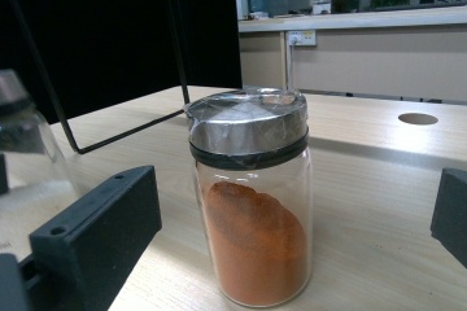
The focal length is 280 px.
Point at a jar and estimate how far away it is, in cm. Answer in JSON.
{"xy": [248, 127], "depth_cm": 14.6}
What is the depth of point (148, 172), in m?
0.088
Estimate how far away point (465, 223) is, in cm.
8.0
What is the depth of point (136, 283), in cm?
22.8
